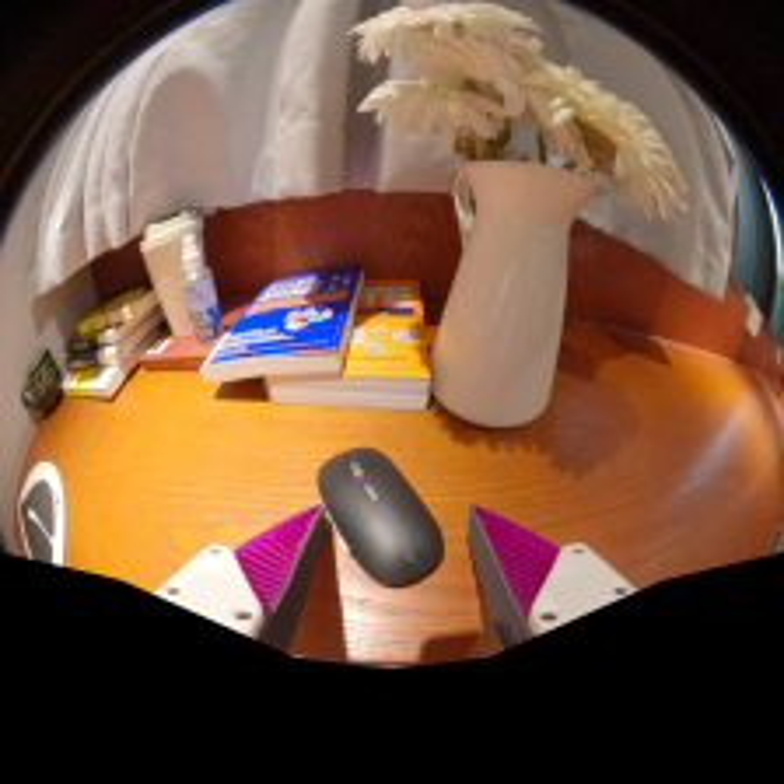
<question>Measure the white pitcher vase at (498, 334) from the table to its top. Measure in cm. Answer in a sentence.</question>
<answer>I'd say 21.3 centimetres.</answer>
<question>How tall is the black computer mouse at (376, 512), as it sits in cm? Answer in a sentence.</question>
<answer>I'd say 2.9 centimetres.</answer>
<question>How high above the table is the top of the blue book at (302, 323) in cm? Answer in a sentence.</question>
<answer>Its top is 6.3 centimetres up.</answer>
